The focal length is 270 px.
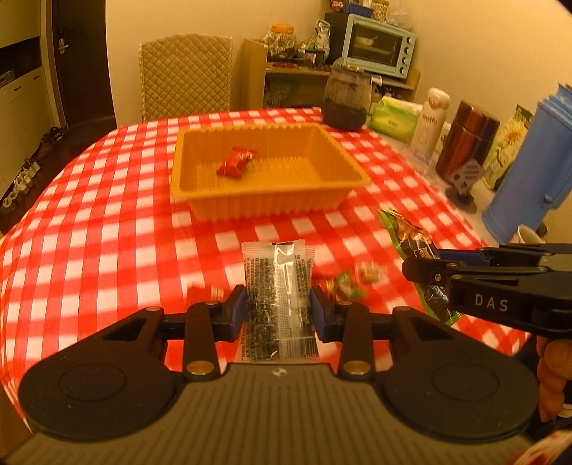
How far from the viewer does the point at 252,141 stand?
475mm

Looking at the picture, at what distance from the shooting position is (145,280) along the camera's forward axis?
28.5 cm

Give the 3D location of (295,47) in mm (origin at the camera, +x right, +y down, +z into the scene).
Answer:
(84, -879, 1106)

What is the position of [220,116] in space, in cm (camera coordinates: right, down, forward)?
(-15.4, -28.9, 65.0)

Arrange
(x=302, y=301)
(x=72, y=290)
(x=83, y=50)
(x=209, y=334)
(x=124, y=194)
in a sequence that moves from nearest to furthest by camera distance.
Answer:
(x=209, y=334), (x=302, y=301), (x=72, y=290), (x=124, y=194), (x=83, y=50)

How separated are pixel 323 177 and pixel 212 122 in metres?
0.331

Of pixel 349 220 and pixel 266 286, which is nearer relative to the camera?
pixel 266 286

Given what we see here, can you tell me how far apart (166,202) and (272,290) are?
29.9 cm

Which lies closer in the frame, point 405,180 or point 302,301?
point 302,301

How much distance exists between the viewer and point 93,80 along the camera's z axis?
80.63 inches

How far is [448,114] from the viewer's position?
1040 mm

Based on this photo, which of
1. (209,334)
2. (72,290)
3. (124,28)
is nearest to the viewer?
(209,334)

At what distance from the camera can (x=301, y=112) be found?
713mm

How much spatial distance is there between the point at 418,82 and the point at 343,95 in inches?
39.20

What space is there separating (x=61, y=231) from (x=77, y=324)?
173 millimetres

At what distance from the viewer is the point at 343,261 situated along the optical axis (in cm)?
33.8

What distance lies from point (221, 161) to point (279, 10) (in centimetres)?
119.0

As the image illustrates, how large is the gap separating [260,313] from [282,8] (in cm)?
152.2

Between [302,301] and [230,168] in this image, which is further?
[230,168]

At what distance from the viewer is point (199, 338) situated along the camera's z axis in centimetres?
7.5

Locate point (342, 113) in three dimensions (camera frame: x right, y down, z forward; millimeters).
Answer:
(159, -280, 615)

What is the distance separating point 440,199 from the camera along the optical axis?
0.469 metres

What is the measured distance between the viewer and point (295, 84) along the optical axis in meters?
1.398
